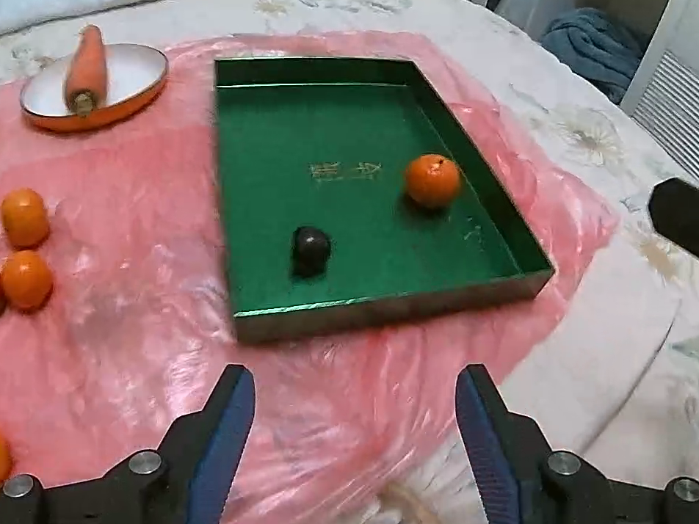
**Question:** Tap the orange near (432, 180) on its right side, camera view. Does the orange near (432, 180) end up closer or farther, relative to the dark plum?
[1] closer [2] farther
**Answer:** [1] closer

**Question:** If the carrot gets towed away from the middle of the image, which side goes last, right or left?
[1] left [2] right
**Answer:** [2] right

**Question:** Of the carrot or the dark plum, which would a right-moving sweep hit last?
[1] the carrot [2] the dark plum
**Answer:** [2] the dark plum

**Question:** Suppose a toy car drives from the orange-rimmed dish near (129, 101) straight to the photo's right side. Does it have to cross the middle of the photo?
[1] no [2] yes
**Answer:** [2] yes

